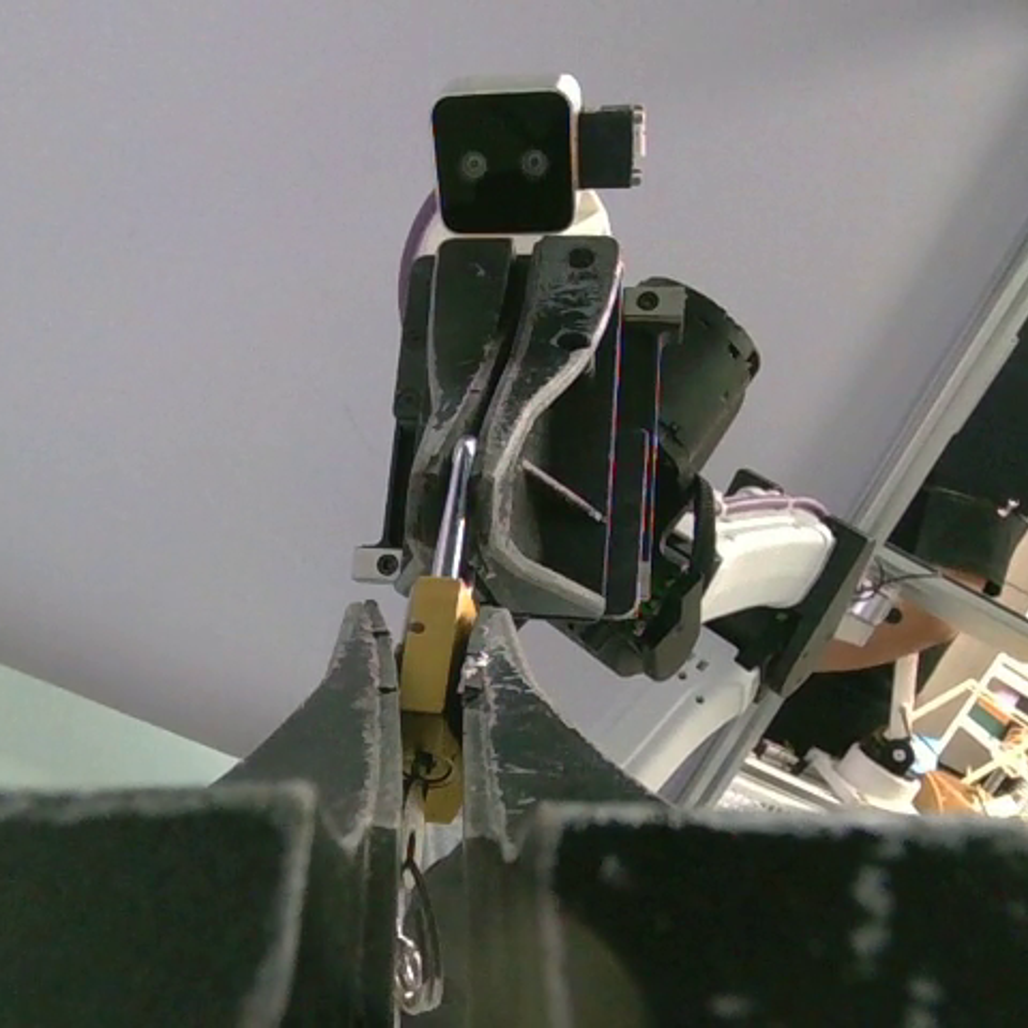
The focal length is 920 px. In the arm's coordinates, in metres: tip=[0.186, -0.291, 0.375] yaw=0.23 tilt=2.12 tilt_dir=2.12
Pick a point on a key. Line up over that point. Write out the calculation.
Key: pixel (452, 504)
Going straight down, the gripper lands: below the image
Error right in the image ≈ -0.006 m
Error up in the image ≈ 0.021 m
Image right, in the arm's axes = (cos(yaw), sin(yaw)) = (cos(0.23), sin(0.23)) = (0.974, 0.228)
Image up, in the arm's axes = (-sin(yaw), cos(yaw)) = (-0.228, 0.974)
Move = error right × image right + error up × image up = -0.006 × (0.974, 0.228) + 0.021 × (-0.228, 0.974) = (-0.011, 0.019) m
Goal = tip + move = (0.186, -0.291) + (-0.011, 0.019) = (0.175, -0.272) m
Length of the move = √((-0.011)² + 0.019²) = 0.022 m
Lined up already (within 0.02 m)? 0.022 ≥ 0.02, so no
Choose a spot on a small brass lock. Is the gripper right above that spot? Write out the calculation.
Small brass lock: pixel (435, 654)
Going straight down, the gripper lands: below the image
Error right in the image ≈ -0.004 m
Error up in the image ≈ -0.028 m (measured in the arm's xy plane; from this camera angle, the point appears above the landing spot)
Image right, in the arm's axes = (cos(yaw), sin(yaw)) = (cos(0.23), sin(0.23)) = (0.974, 0.228)
Image up, in the arm's axes = (-sin(yaw), cos(yaw)) = (-0.228, 0.974)
Move = error right × image right + error up × image up = -0.004 × (0.974, 0.228) + (-0.028) × (-0.228, 0.974) = (0.002, -0.028) m
Goal = tip + move = (0.186, -0.291) + (0.002, -0.028) = (0.188, -0.319) m
Length of the move = √(0.002² + (-0.028)²) = 0.028 m
Lined up (within 0.02 m)? 0.028 ≥ 0.02, so no
